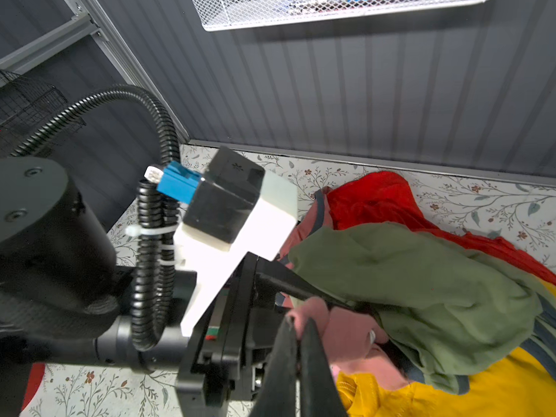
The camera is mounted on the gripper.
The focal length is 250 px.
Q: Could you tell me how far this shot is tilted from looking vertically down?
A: 40 degrees
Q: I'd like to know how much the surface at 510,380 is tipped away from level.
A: 4 degrees
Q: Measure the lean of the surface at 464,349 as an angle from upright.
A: 63 degrees
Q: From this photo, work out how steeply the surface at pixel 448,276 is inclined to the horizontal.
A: 13 degrees
